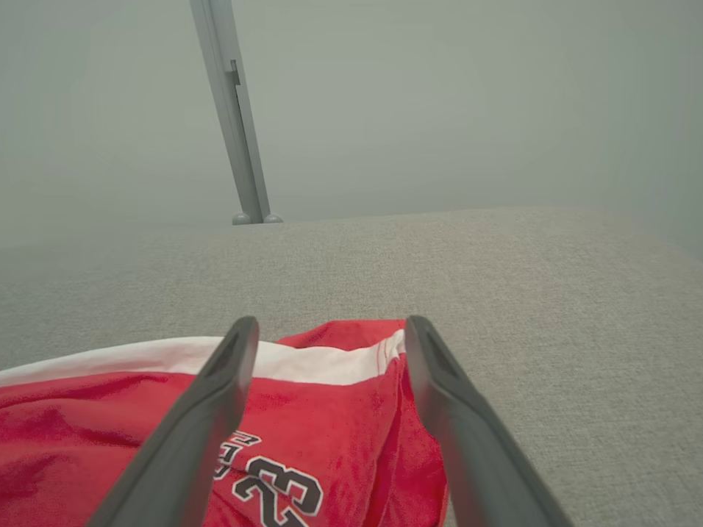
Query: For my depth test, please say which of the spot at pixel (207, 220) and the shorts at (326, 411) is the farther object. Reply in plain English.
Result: In this photo, of the spot at pixel (207, 220) and the shorts at (326, 411), the more distant one is the spot at pixel (207, 220).
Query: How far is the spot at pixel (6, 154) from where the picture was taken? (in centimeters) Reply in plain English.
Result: The spot at pixel (6, 154) lies at roughly 64 cm from the camera.
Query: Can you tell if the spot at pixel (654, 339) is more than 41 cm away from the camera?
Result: No
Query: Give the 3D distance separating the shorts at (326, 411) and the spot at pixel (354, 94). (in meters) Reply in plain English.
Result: The Euclidean distance from the shorts at (326, 411) to the spot at pixel (354, 94) measures 0.56 m.
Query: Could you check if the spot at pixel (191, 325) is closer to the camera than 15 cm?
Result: No
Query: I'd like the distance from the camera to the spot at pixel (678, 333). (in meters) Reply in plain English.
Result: Relative to the camera, the spot at pixel (678, 333) sits at a depth of 0.25 m.
